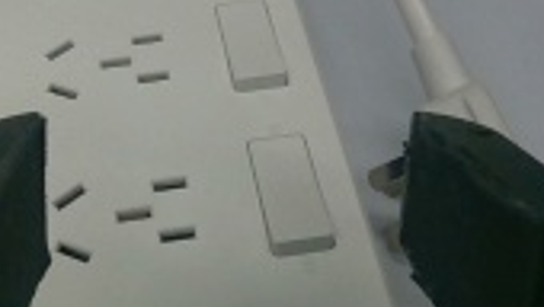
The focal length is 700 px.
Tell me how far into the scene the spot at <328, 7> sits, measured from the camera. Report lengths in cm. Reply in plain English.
Depth: 22.5 centimeters.
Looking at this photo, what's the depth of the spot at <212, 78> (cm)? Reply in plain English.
Roughly 17.7 centimeters.
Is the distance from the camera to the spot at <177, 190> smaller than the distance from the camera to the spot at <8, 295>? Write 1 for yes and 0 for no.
0
